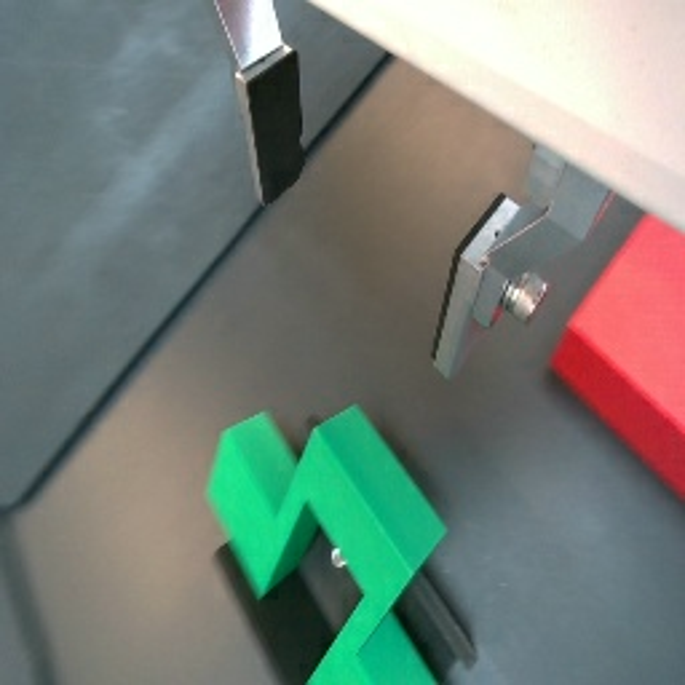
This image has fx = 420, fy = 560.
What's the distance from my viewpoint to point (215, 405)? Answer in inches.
12.1
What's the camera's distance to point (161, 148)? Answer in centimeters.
31.1
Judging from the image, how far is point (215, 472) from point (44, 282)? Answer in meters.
0.179
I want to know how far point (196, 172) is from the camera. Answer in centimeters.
32.0
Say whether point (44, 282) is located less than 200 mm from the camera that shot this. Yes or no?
No.
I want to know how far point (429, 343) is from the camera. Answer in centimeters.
27.9
